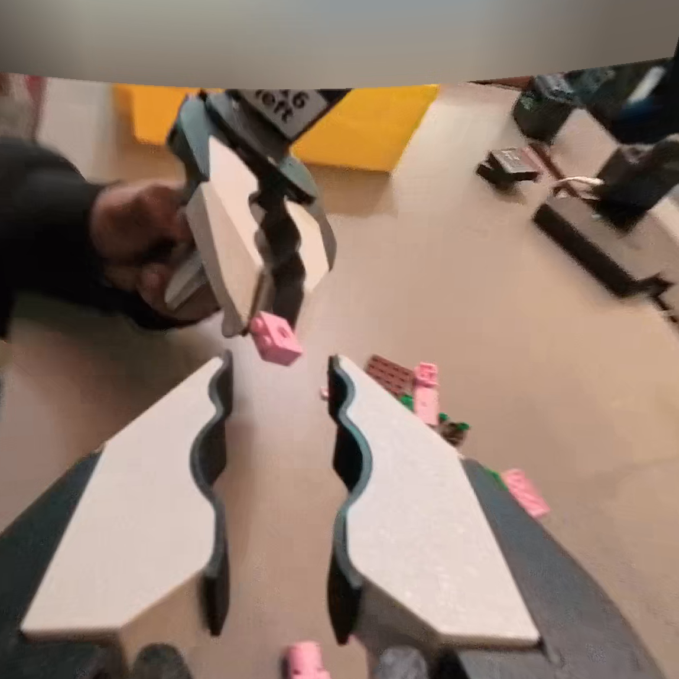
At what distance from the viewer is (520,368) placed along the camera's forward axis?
409mm

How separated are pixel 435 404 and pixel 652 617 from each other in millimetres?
179

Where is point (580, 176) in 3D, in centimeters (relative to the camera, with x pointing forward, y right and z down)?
(65.2, 28.4, -18.6)

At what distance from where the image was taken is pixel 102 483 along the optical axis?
0.258 ft

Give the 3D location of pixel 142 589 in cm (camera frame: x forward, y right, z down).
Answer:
(6.1, -2.8, 3.6)

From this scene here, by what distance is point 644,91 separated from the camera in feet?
5.086

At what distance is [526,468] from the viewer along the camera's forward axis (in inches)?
13.37

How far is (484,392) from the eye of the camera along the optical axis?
0.378m

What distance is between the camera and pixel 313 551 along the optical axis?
0.254 metres

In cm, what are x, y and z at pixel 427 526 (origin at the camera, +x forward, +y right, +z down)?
(7.7, 1.4, 3.2)

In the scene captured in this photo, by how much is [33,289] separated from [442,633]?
0.335 m

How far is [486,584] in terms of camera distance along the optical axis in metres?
0.068

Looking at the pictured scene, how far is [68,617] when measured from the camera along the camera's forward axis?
2.19 inches

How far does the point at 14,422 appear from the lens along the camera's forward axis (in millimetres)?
248
